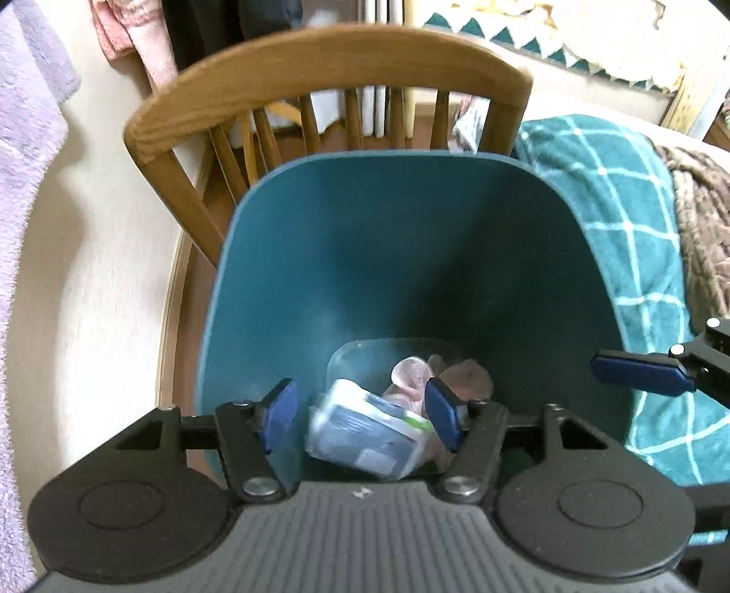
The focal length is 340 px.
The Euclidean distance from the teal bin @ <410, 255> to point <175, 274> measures 92.9 cm.
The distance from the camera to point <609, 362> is 12.9 cm.
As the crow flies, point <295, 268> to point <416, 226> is 10.2 cm.
